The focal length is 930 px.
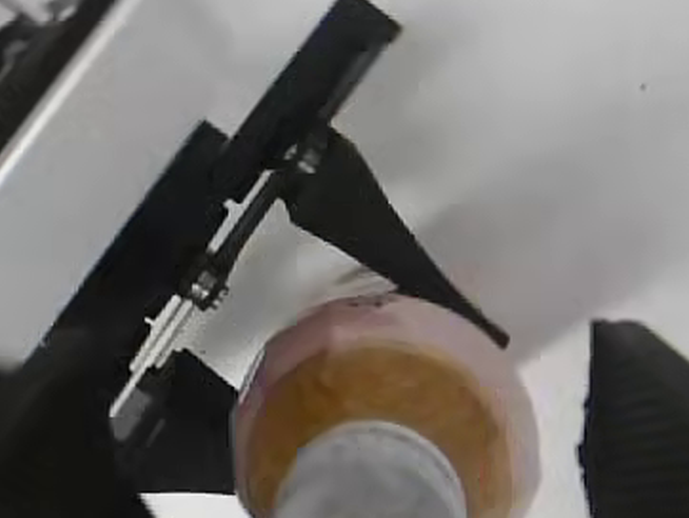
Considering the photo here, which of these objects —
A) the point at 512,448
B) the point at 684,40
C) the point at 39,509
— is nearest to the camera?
the point at 39,509

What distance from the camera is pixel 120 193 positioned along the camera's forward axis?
5.93 inches

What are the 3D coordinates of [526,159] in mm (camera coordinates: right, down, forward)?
(68, -37, 345)

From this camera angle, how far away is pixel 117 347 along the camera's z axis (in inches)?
8.47

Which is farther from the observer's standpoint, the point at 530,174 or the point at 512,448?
the point at 530,174

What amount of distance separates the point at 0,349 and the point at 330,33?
0.113 m

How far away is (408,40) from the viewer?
0.347 m

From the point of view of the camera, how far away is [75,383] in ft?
0.343

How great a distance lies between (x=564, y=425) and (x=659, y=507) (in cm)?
25.8

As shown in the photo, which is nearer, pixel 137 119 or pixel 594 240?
pixel 137 119

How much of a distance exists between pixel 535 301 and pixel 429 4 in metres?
0.118

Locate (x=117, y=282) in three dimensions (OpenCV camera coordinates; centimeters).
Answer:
(-4.8, 0.5, 20.0)

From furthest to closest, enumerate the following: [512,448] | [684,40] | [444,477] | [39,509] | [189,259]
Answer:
[684,40] > [189,259] > [512,448] > [444,477] > [39,509]

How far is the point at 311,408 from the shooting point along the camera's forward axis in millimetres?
171

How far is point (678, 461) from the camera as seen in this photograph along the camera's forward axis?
92 millimetres

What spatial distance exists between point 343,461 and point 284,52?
9.49 inches

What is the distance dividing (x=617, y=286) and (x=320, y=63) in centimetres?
17.0

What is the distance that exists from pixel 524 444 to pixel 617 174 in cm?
18.5

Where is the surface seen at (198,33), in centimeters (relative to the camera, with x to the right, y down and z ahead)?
(-2.4, -3.7, 15.1)

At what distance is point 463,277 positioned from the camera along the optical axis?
0.349m

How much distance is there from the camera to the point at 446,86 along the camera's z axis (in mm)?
347

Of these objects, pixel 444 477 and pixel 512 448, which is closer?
pixel 444 477

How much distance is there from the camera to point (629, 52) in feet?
1.118
